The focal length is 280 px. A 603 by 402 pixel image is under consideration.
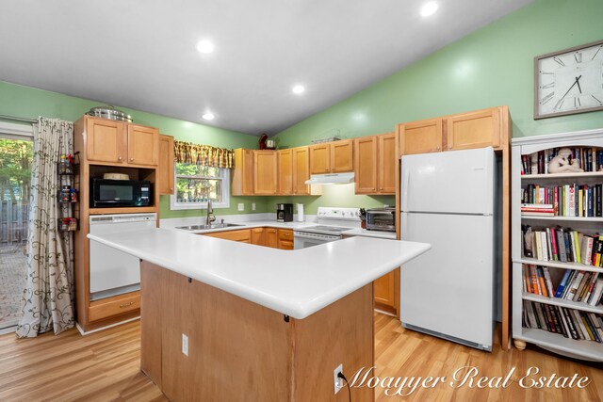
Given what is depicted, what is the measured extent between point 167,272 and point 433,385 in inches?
77.8

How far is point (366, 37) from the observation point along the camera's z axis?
2.72 metres

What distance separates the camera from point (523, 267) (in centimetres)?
250

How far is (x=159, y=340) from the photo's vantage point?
1875 millimetres

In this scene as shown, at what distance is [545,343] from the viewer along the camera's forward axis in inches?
88.4

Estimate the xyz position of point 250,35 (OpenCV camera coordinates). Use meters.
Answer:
(-0.46, -1.48, 2.48)

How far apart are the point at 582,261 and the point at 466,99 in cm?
182

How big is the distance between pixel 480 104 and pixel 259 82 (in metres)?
2.43

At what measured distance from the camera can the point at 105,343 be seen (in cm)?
253

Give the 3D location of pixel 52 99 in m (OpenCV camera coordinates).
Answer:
(-2.55, -1.04, 2.85)

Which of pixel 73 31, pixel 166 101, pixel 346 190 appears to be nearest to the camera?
pixel 73 31

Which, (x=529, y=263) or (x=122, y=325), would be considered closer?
(x=529, y=263)

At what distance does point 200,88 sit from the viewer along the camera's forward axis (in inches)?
125

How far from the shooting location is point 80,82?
109 inches

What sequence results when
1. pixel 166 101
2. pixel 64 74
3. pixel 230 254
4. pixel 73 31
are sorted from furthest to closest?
pixel 166 101, pixel 64 74, pixel 73 31, pixel 230 254

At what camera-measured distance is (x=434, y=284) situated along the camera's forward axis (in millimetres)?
2551

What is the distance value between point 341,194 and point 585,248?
2.52 m

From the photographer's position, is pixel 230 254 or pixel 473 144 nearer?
pixel 230 254

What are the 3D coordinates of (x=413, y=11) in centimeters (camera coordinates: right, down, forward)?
(99, -168, 246)

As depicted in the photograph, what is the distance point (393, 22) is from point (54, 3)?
2.66 metres

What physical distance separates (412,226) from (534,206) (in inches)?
39.1

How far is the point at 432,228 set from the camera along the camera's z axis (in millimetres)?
2557

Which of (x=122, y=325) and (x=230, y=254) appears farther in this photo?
(x=122, y=325)
